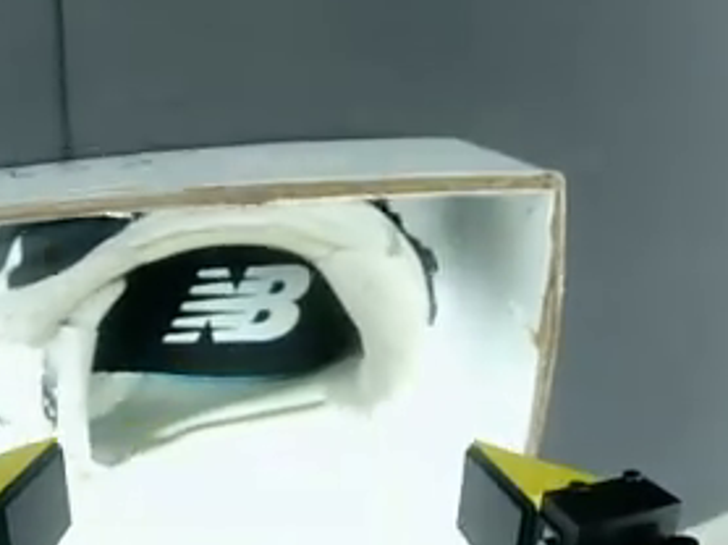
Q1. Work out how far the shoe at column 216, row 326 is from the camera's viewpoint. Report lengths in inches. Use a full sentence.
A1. The shoe at column 216, row 326 appears at a camera distance of 8.1 in.

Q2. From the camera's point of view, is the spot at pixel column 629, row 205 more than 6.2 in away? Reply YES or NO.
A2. YES

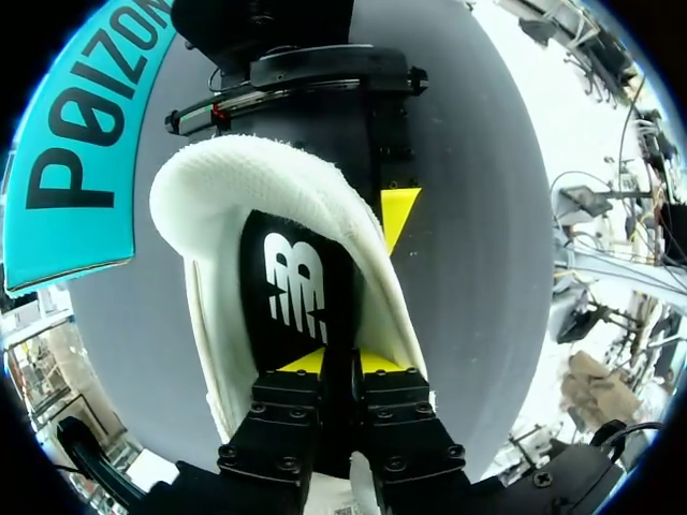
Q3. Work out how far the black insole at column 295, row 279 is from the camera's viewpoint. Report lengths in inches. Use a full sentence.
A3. The black insole at column 295, row 279 appears at a camera distance of 4.3 in.

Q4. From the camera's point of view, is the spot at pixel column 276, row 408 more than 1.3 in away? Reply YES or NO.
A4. YES

